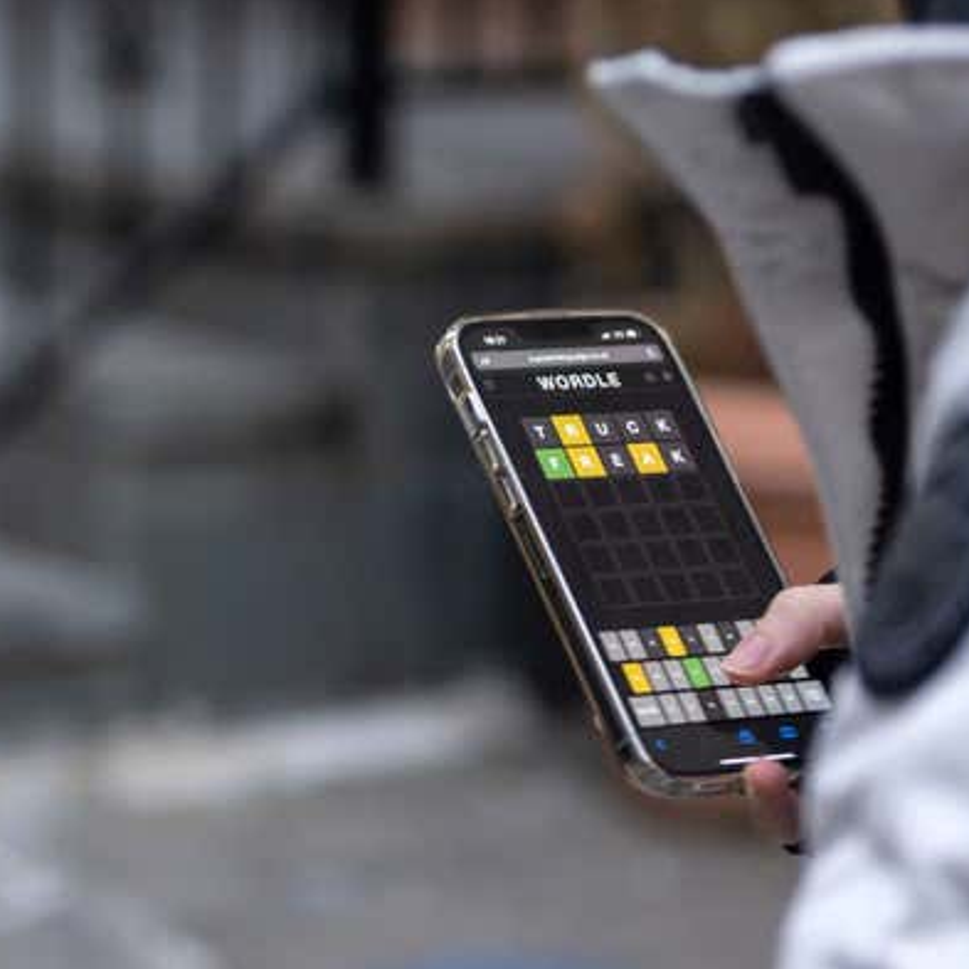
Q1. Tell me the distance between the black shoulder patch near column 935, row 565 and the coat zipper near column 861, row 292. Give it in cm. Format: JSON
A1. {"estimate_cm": 10.6}

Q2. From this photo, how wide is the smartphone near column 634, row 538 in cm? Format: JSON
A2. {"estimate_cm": 6.5}

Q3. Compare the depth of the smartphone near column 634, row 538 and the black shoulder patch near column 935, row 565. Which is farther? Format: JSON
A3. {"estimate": "smartphone"}

